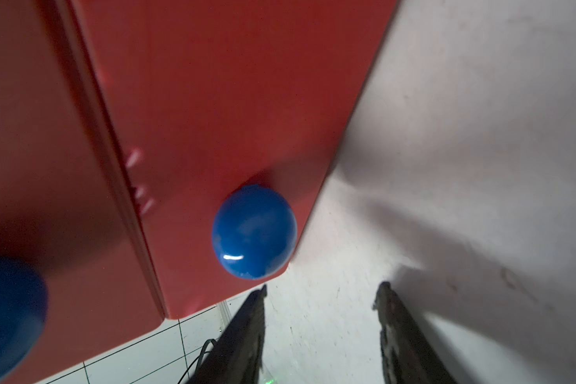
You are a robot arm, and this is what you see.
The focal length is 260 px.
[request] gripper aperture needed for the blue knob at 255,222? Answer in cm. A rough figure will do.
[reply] about 3cm
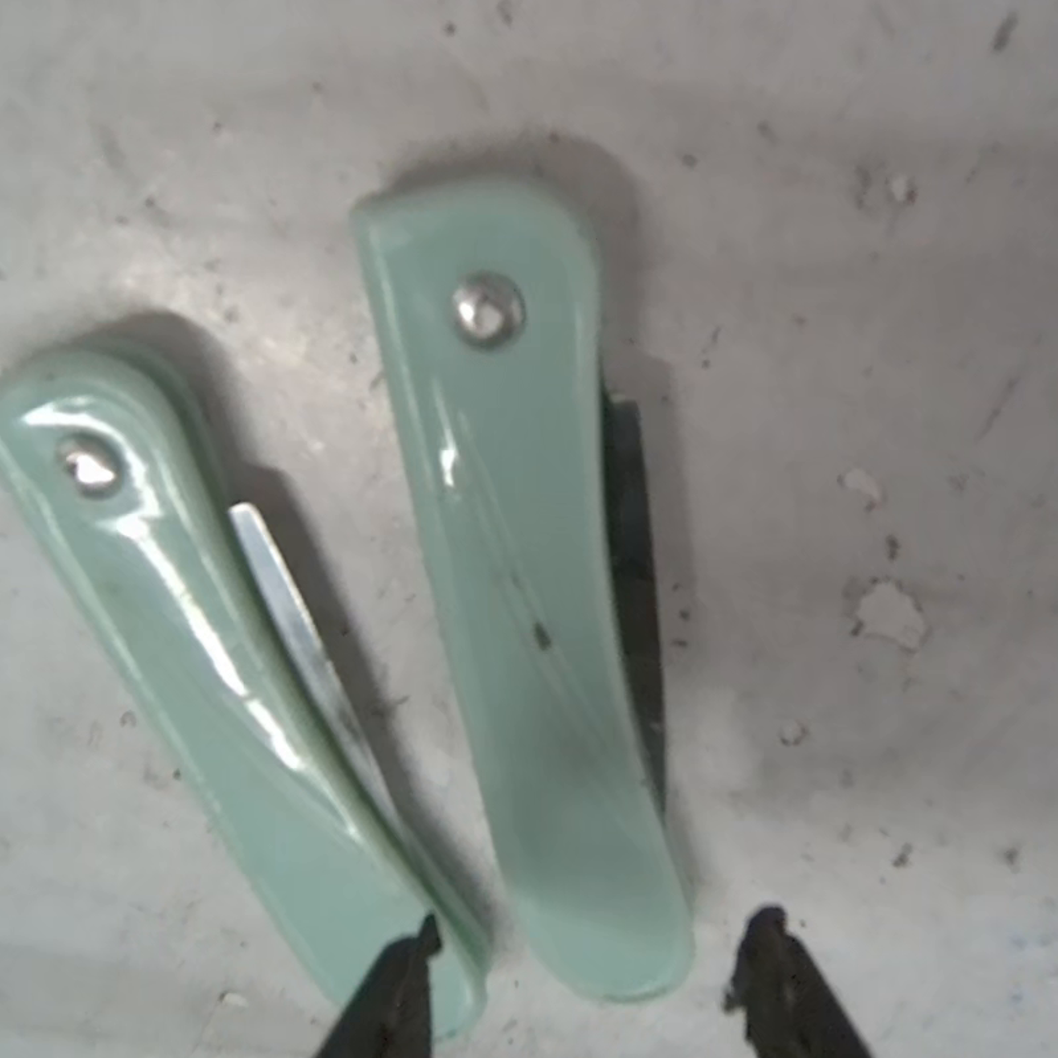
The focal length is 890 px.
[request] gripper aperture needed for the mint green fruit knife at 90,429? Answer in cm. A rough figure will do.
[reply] about 2cm
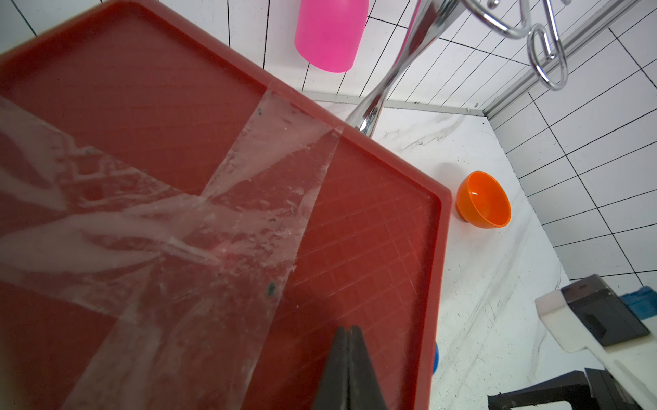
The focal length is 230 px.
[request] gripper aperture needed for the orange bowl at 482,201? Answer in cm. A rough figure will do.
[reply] about 11cm
